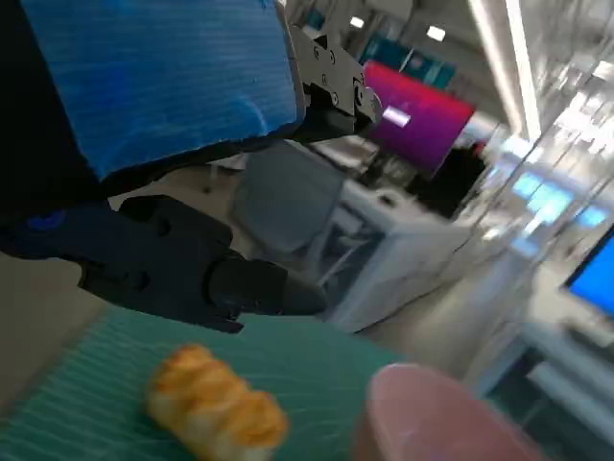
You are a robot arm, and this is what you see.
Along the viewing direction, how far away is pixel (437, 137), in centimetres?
117.7

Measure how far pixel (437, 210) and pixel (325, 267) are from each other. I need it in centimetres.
59.4

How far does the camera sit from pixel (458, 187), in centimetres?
146.6

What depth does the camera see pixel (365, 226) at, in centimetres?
114.4

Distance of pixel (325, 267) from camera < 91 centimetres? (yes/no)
no

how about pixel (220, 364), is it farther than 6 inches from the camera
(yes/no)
yes

